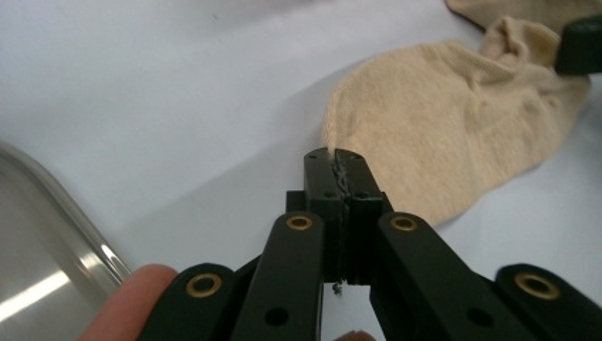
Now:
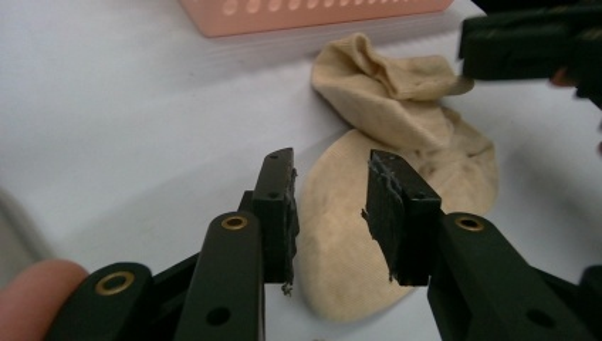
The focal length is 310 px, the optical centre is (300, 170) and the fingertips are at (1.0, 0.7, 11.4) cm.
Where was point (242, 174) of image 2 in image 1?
[281, 128]
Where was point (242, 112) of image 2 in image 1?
[274, 58]
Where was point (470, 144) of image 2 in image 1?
[546, 79]
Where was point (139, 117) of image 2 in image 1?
[164, 70]
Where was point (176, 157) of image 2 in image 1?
[209, 113]
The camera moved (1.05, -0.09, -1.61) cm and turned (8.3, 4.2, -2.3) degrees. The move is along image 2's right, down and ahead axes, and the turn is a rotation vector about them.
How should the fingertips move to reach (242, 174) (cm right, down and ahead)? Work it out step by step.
In image 1: (281, 128)
Lens distortion: small
Without the rotation = (281, 128) rotated by (-8.3, -4.2, 2.3) degrees = (259, 172)
Disparity in x = 259 - 242 = 17 px
Pixels from centre = 259 - 300 = -41 px
Depth = (focal length · move right - pixels from centre · move ahead) / disparity = (310 · 1.05 - (-41) · (-1.61)) / 17 = (325.5 - 66.01) / 17 = 259.49 / 17 = 15.3 cm
Right of the camera = (x - centre x) · depth / focal length = (242 - 300) · 15.3 / 310 = -2.9 cm
Down from the camera = (y - centre y) · depth / focal length = (174 - 170) · 15.3 / 310 = 0.2 cm
Offset = (right, down, depth) - fingertips = (-2.9, 0.2, 15.3) - (1.0, 0.7, 11.4) = (-3.9, -0.5, 3.9) cm
If I closed now, would that point be between the fingertips? no
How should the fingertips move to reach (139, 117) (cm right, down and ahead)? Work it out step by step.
In image 1: (164, 70)
Lens distortion: small
Without the rotation = (164, 70) rotated by (-8.3, -4.2, 2.3) degrees = (145, 109)
Disparity in y = 109 - 117 = -8 px, too small to triangulate
Depth by eye ≈ 14.5 cm
Right of the camera = (x - centre x) · depth / focal length = (139 - 300) · 14.5 / 310 = -7.5 cm
Down from the camera = (y - centre y) · depth / focal length = (117 - 170) · 14.5 / 310 = -2.5 cm
Offset = (right, down, depth) - fingertips = (-7.5, -2.5, 14.5) - (1.0, 0.7, 11.4) = (-8.5, -3.2, 3.1) cm
If I closed now, would that point be between the fingertips? no
